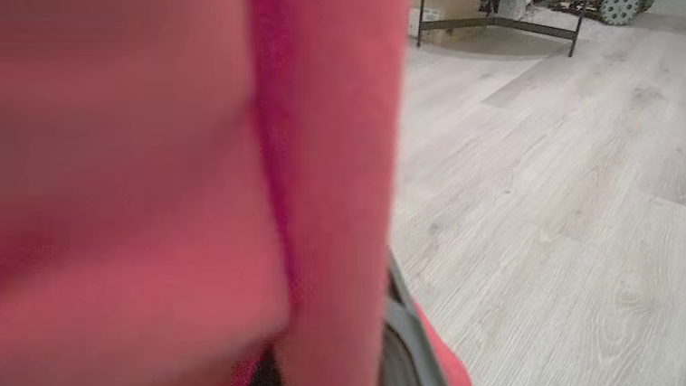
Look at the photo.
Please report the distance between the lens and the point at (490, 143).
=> Close to 134.5 centimeters.
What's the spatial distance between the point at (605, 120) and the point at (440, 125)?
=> Looks like 56.3 centimeters.
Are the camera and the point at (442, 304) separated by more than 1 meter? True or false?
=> False.
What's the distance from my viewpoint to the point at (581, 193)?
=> It's 112.3 centimeters away.
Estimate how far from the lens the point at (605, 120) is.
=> Depth: 148.7 centimeters.
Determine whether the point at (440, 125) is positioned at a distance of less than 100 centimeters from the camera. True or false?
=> False.
